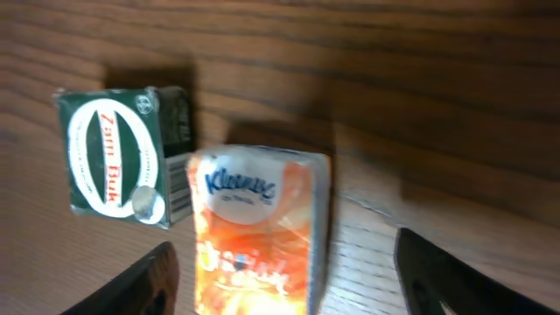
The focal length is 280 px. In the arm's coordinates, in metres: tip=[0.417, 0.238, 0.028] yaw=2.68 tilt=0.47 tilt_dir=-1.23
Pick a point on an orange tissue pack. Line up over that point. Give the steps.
Orange tissue pack: at (262, 228)
Where the gripper would land: (283, 252)
Gap right in the image ≈ -0.008 m
Gap up in the image ≈ 0.009 m
Image right, in the arm's axes = (cos(yaw), sin(yaw)) = (cos(2.68), sin(2.68)) = (-0.895, 0.445)
Image up, in the arm's axes = (-sin(yaw), cos(yaw)) = (-0.445, -0.895)
Move = gap right · image right + gap up · image up = -0.008 · (-0.895, 0.445) + 0.009 · (-0.445, -0.895) = (0.003, -0.012) m
Target = tip + move = (0.417, 0.238) + (0.003, -0.012) = (0.420, 0.226) m
Length of the move = √(0.003² + (-0.012)²) = 0.012 m
Lined up before moving (within 0.02 m)? 0.012 < 0.02, so yes
